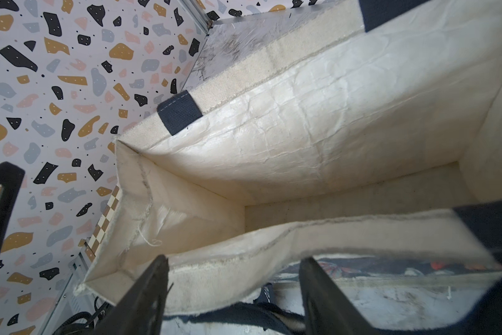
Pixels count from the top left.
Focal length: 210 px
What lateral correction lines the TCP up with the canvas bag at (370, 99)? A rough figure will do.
0.11 meters right.

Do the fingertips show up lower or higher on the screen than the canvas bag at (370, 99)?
Lower.

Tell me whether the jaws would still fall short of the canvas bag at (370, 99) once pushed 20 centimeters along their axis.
No.

